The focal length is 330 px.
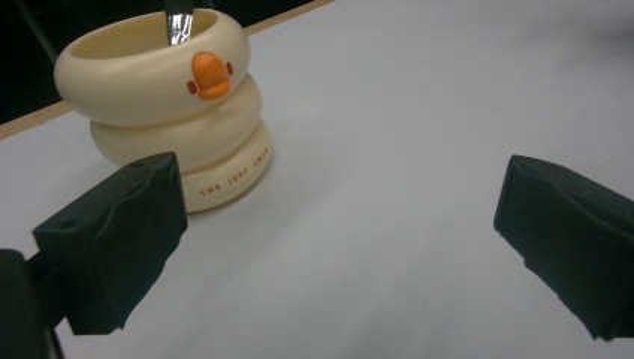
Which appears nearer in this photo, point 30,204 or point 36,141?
point 30,204

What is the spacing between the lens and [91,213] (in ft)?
0.198

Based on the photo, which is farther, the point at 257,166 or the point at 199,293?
the point at 257,166

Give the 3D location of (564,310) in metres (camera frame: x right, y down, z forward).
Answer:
(0.107, 0.057, 0.140)

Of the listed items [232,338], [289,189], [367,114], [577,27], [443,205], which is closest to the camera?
[232,338]

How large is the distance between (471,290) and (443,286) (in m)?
0.013

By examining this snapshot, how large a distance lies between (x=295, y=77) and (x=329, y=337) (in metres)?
0.274

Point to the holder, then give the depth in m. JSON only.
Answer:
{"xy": [168, 112], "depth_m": 0.156}

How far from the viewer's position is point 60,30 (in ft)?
4.402

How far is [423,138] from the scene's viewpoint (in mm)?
243

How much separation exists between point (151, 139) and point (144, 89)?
1.09 inches

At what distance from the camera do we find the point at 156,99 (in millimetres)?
150

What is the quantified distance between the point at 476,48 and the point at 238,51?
0.300 meters

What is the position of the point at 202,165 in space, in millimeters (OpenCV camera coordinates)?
(-65, -8, 183)

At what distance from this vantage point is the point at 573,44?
0.344 metres

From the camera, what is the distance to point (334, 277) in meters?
0.163

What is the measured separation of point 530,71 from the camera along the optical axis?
307 mm

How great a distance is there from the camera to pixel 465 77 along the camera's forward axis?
1.015ft
